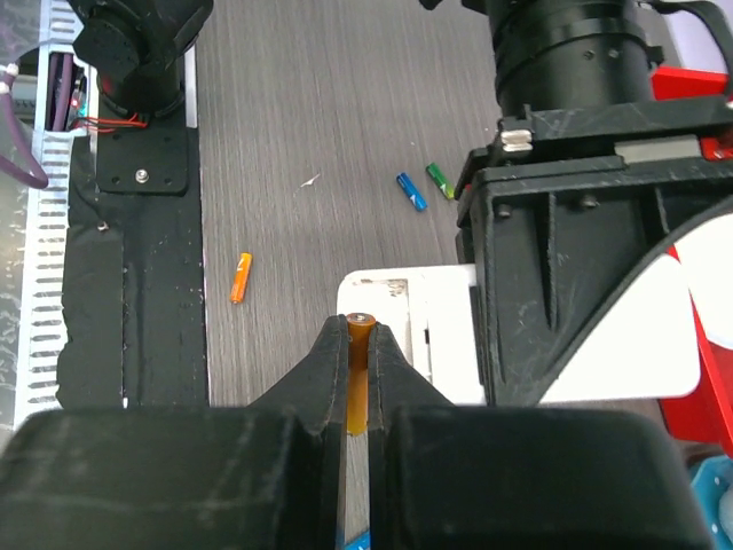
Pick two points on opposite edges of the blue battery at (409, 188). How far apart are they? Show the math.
Physical size: about 4.3 cm
Opposite edges: (399, 174), (424, 209)
Size in pixels = sqrt((424 - 399)^2 + (209 - 174)^2) = 43 px
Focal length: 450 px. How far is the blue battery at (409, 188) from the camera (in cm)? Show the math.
Distance from the camera = focal length * physical size / size in pixels = 450 * 4.3 / 43 = 45.0 cm
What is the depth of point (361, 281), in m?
0.175
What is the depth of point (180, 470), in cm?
3.1
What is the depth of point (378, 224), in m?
0.440
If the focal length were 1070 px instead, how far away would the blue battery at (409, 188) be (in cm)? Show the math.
Distance from the camera = focal length * physical size / size in pixels = 1070 * 4.3 / 43 = 107.0 cm
